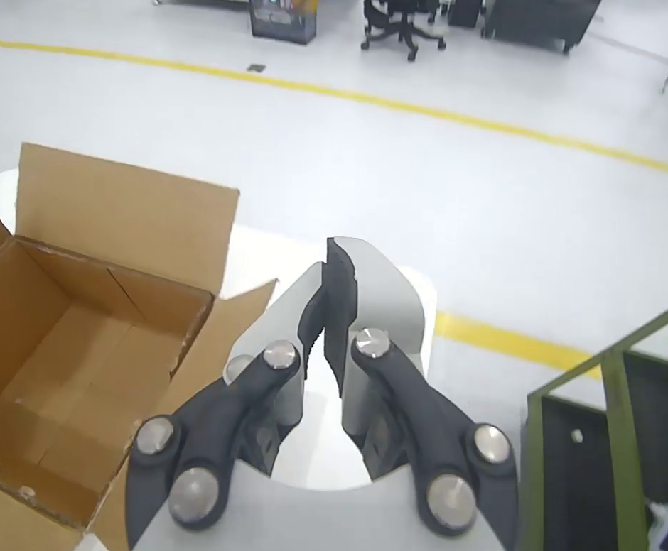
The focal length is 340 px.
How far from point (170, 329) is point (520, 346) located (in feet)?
3.828

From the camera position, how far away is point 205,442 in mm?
66

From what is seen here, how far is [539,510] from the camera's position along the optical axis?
0.836 metres

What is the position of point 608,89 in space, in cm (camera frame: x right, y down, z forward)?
(207.1, -139.8, 243.0)

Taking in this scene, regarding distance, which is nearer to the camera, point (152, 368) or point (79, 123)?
point (152, 368)

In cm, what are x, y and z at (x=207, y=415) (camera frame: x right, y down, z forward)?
(-2.7, 3.0, 7.2)

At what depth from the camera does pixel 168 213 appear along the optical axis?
376 mm

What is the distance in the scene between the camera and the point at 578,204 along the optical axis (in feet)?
5.507

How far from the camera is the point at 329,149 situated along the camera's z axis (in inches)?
70.44

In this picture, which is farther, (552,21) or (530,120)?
(552,21)

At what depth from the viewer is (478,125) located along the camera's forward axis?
201.9 centimetres

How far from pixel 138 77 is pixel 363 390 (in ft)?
9.080

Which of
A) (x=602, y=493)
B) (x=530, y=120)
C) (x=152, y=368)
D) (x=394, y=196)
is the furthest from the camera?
(x=530, y=120)

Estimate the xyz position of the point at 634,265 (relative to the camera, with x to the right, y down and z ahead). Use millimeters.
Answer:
(1336, -41, 1471)

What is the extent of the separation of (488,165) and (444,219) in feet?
1.758

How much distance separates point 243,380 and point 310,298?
1.56 inches

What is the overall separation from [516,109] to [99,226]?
2.509 meters

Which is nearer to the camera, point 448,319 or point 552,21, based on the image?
point 448,319

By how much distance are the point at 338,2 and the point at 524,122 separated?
2266 millimetres

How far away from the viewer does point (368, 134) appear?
189.1 centimetres

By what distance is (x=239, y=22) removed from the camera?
2732mm

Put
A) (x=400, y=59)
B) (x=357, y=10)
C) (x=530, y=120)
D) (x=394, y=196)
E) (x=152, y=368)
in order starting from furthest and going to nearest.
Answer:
(x=357, y=10) > (x=400, y=59) > (x=530, y=120) > (x=394, y=196) > (x=152, y=368)

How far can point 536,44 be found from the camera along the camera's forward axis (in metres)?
2.786
